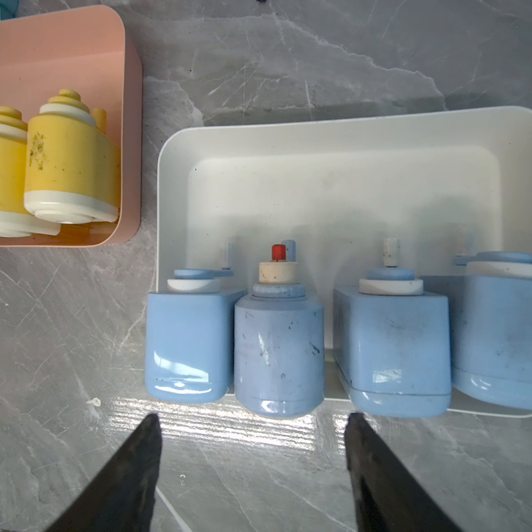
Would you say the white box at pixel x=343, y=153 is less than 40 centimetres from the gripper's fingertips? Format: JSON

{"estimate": true}

